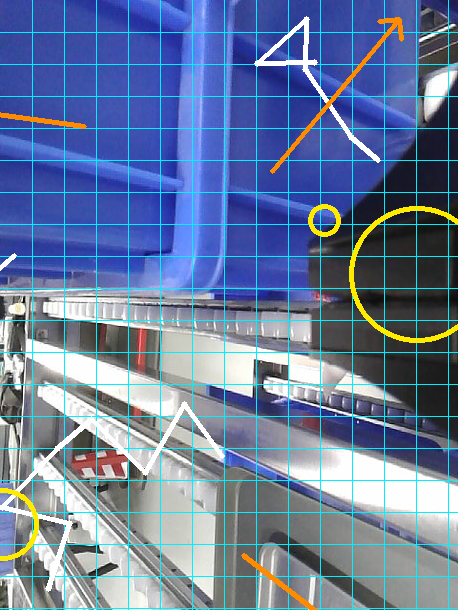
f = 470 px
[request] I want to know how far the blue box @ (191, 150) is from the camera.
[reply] Approx. 202 millimeters
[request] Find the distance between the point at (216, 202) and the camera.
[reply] Approx. 200 millimeters
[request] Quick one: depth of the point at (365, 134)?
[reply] Approx. 281 millimeters
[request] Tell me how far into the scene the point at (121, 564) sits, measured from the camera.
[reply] Approx. 638 millimeters
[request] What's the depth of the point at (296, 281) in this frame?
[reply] Approx. 267 millimeters
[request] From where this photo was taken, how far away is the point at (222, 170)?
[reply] Approx. 201 millimeters
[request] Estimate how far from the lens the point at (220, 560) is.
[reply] Approx. 419 millimeters
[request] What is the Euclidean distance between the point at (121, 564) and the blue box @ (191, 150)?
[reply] Approx. 611 millimeters
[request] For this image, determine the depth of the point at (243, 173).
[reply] Approx. 224 millimeters
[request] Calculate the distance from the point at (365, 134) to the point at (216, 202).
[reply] Approx. 134 millimeters
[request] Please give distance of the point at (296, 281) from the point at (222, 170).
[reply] Approx. 90 millimeters
